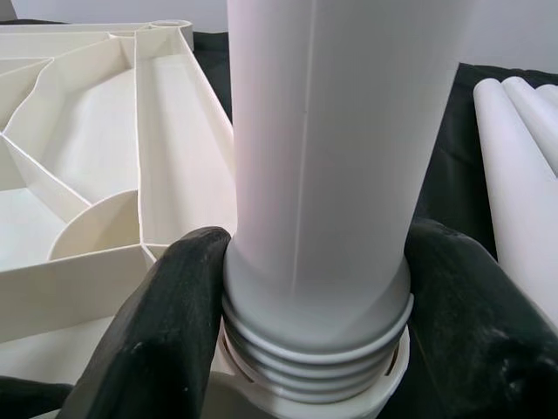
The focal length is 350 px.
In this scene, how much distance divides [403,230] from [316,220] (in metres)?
0.020

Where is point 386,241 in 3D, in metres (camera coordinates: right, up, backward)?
(0.020, -0.007, -0.066)

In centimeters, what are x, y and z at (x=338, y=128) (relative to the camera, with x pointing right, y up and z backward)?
(0.9, 1.2, -5.4)

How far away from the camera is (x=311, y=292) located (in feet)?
0.222

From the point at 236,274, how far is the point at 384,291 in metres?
0.031

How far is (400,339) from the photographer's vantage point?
78 mm

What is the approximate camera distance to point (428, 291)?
72 millimetres

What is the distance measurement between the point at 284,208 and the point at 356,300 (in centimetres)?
2.5

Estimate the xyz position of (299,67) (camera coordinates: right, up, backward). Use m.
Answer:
(0.003, 0.020, -0.052)

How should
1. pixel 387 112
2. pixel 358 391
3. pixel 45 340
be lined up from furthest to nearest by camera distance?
pixel 45 340 > pixel 358 391 > pixel 387 112

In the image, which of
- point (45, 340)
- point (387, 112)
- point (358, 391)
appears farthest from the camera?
point (45, 340)

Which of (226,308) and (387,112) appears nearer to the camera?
(387,112)

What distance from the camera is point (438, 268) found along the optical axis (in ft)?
0.227

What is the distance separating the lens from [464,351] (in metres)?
0.061

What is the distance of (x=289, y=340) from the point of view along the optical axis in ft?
0.231

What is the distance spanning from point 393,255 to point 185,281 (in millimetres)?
40

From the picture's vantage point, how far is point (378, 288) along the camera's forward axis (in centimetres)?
7.1

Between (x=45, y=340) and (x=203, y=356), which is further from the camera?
(x=45, y=340)

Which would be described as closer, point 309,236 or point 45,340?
point 309,236

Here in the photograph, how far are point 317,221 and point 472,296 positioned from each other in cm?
3.0

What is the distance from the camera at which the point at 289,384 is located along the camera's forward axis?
73 mm

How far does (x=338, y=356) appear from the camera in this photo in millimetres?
70
